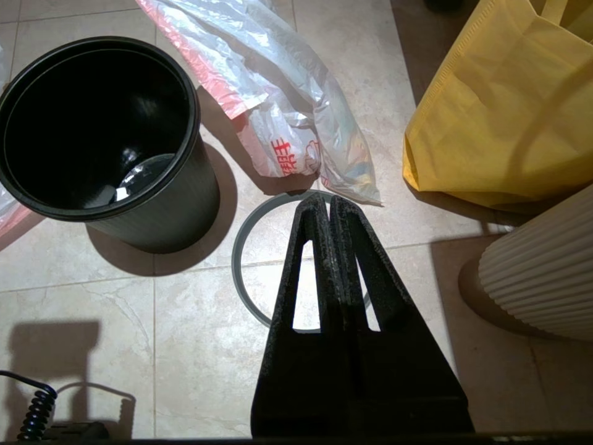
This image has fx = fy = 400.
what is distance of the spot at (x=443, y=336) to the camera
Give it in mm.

644 millimeters

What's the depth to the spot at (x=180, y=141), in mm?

703 millimeters

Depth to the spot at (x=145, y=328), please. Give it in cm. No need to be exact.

65 centimeters

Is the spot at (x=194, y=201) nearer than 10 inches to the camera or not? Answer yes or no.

No

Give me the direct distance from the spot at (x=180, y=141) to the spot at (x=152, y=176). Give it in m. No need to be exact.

0.09 meters

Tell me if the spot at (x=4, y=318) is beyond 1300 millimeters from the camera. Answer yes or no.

No

